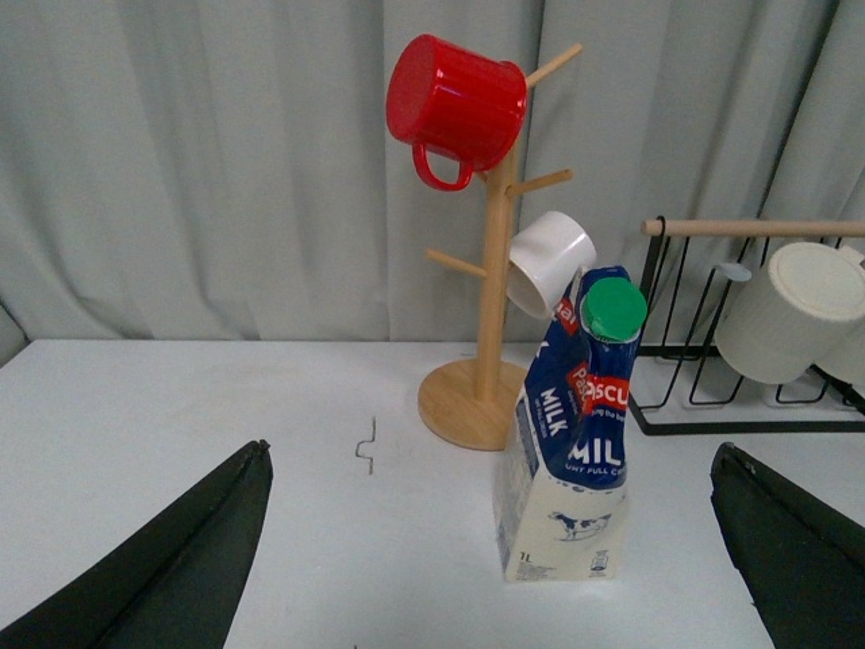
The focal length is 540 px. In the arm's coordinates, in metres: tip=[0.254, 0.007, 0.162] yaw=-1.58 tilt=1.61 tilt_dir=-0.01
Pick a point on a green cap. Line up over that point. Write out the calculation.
Green cap: at (614, 304)
Where the gripper would land: below the image
Offset right in the image ≈ 0.080 m
Offset up in the image ≈ 0.156 m
Image right, in the arm's axes = (cos(yaw), sin(yaw)) = (cos(-1.58), sin(-1.58)) = (-0.009, -1.000)
Image up, in the arm's axes = (-sin(yaw), cos(yaw)) = (1.000, -0.009)
Move = offset right × image right + offset up × image up = 0.080 × (-0.009, -1.000) + 0.156 × (1.000, -0.009) = (0.155, -0.081) m
New position = tip + move = (0.254, 0.007) + (0.155, -0.081) = (0.409, -0.074) m
Length of the move = √(0.155² + (-0.081)²) = 0.175 m
Already lined up (within 0.02 m)? 0.175 ≥ 0.02, so no
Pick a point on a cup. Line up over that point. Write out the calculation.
Cup: at (454, 100)
Where the gripper would land: below the image
Offset right in the image ≈ 0.003 m
Offset up in the image ≈ 0.264 m
Image right, in the arm's axes = (cos(yaw), sin(yaw)) = (cos(-1.58), sin(-1.58)) = (-0.009, -1.000)
Image up, in the arm's axes = (-sin(yaw), cos(yaw)) = (1.000, -0.009)
Move = offset right × image right + offset up × image up = 0.003 × (-0.009, -1.000) + 0.264 × (1.000, -0.009) = (0.264, -0.005) m
New position = tip + move = (0.254, 0.007) + (0.264, -0.005) = (0.518, 0.002) m
Length of the move = √(0.264² + (-0.005)²) = 0.264 m
Already lined up (within 0.02 m)? 0.264 ≥ 0.02, so no
